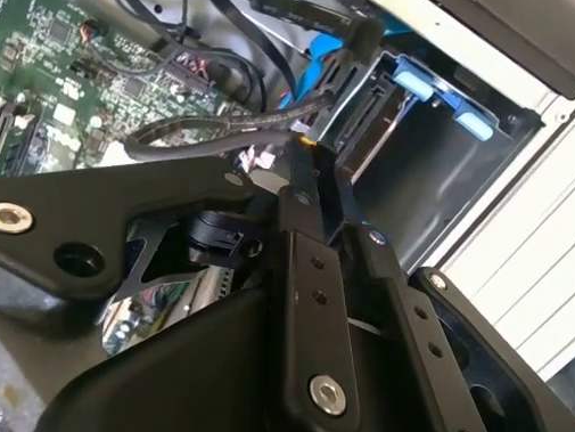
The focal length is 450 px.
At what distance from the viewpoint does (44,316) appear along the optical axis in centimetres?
6.7

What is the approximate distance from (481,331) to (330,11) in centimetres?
10.1

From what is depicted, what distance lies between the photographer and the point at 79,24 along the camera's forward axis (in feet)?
0.99

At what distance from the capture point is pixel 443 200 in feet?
0.72

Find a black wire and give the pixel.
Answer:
(196,147)

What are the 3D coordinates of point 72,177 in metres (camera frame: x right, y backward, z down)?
(-0.040, -0.084, -0.007)

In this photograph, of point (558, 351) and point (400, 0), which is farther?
point (558, 351)

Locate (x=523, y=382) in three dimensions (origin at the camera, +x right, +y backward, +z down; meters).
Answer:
(0.049, -0.093, 0.034)

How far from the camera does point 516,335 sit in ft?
1.39

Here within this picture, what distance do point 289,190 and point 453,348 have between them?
5.8 centimetres

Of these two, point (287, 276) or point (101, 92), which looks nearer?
point (287, 276)

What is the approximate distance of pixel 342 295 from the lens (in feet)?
0.29

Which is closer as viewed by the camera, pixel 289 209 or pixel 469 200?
pixel 289 209

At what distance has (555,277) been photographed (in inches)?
15.41

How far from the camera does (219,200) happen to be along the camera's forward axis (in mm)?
104

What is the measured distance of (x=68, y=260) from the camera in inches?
2.85

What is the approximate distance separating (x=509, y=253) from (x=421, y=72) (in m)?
0.26
